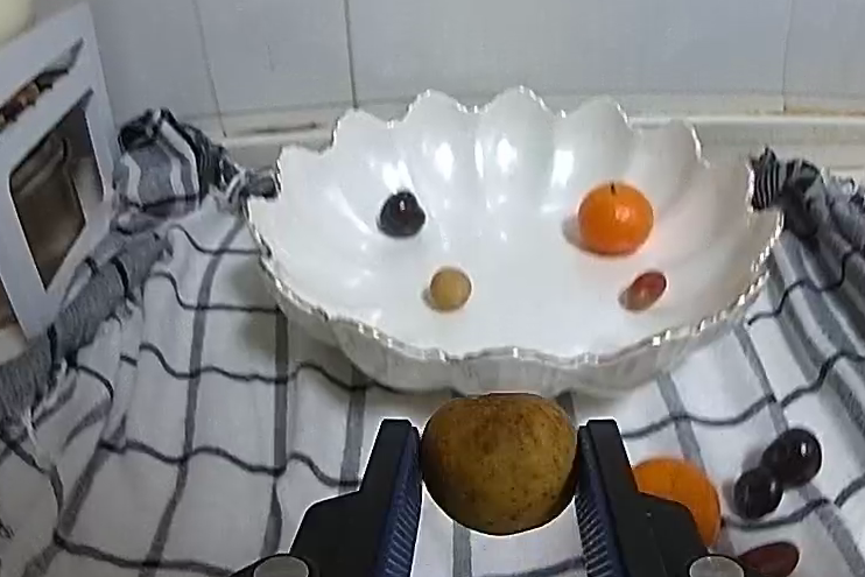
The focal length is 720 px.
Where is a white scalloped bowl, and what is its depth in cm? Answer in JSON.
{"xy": [501, 173], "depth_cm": 49.2}
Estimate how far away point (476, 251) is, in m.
0.44
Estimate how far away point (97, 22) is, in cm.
44.9
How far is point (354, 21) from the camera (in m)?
0.48
